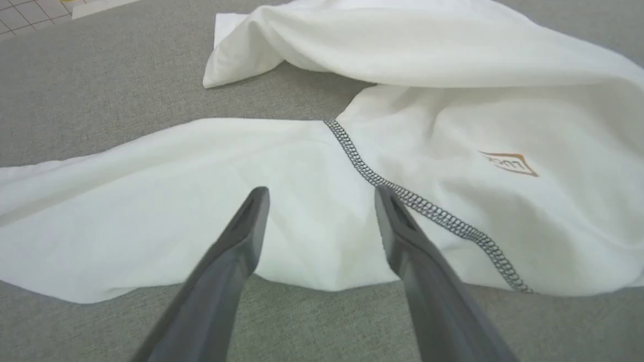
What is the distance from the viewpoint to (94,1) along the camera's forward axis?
0.62 metres

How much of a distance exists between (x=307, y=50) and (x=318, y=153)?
0.07 meters

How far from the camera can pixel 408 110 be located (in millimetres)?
197

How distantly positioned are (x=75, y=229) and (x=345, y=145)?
184 millimetres

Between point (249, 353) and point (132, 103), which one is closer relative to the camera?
point (249, 353)

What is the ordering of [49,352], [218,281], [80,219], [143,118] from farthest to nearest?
[143,118] → [80,219] → [49,352] → [218,281]

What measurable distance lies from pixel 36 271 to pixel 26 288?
0.01m

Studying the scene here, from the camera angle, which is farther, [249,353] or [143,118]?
[143,118]

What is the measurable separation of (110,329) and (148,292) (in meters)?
0.03

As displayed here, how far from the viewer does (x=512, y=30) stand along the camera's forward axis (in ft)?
0.55

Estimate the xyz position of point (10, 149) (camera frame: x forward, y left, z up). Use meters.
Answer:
(0.184, 0.237, 0.023)

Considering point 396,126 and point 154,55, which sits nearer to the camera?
point 396,126

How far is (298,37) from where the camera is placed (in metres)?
0.19

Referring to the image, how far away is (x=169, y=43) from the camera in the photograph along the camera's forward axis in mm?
235

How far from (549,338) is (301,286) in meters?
0.14

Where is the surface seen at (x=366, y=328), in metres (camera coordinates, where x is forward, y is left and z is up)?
(0.149, -0.024, -0.081)

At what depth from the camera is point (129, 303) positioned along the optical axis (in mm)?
148

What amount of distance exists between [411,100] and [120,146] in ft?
0.70

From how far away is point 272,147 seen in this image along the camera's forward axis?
0.615 ft

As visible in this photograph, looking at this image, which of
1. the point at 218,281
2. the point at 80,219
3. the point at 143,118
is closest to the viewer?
the point at 218,281

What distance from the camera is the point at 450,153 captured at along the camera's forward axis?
0.565ft

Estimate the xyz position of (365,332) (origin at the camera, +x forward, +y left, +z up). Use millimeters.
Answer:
(148, -23, -82)

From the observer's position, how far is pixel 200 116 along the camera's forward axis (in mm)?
200
